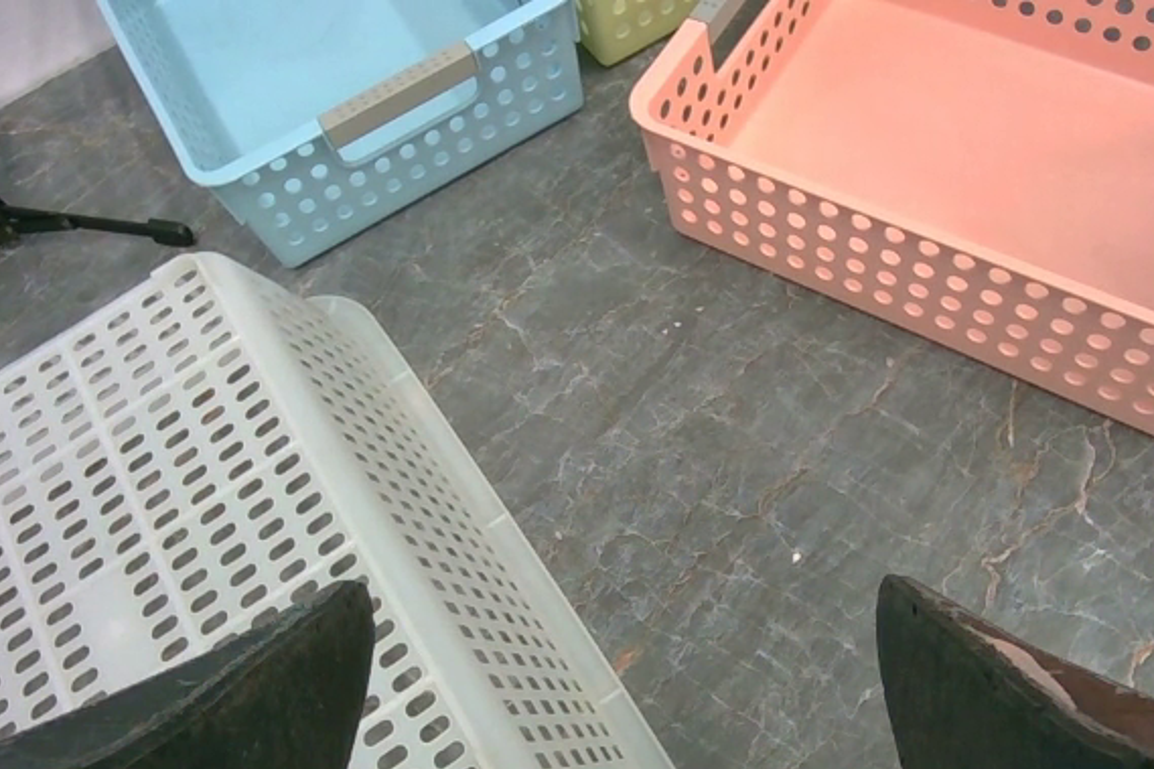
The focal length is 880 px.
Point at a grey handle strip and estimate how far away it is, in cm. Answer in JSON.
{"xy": [447, 70], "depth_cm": 41.1}
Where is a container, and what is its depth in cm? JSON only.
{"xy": [260, 76], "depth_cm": 53.9}
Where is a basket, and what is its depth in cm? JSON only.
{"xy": [1086, 183], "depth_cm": 43.3}
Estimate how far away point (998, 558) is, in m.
0.37
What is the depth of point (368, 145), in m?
0.43
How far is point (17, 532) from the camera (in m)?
0.32
